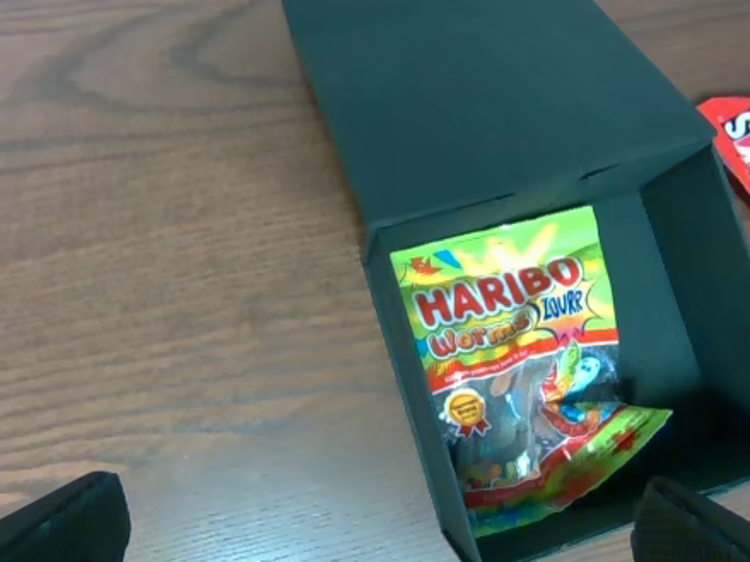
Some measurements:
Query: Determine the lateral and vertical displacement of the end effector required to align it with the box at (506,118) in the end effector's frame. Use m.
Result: It's 0.074m to the right and 0.030m up.
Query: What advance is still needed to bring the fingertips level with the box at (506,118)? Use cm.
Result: Looks like 25.9cm.
